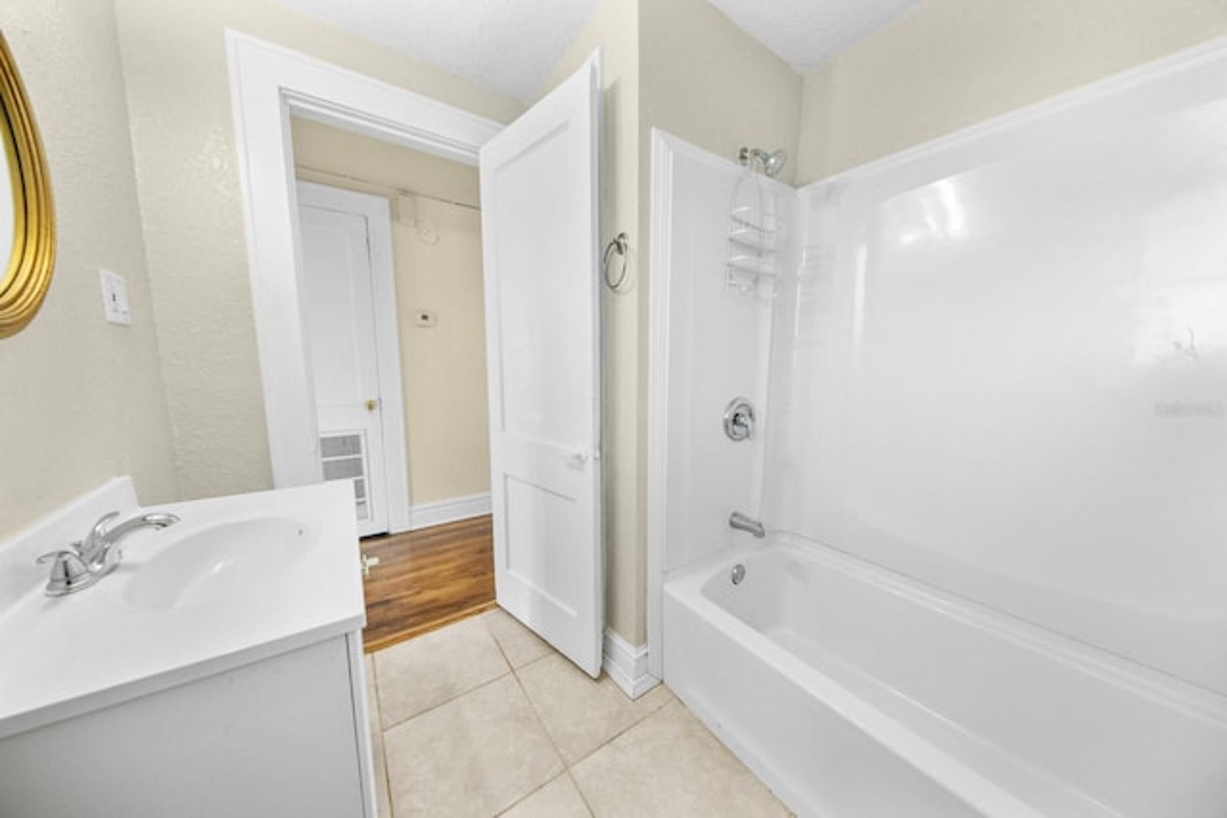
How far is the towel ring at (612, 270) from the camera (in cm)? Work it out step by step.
Opposite edges: (619, 232), (615, 292)
Real size ≈ 20.2 cm
Size in the image = sqrt((619 - 615)^2 + (292 - 232)^2) = 60 px
Focal length ≈ 420 px
Depth = focal length * real size / size in the image = 420 * 20.2 / 60 = 141.4 cm
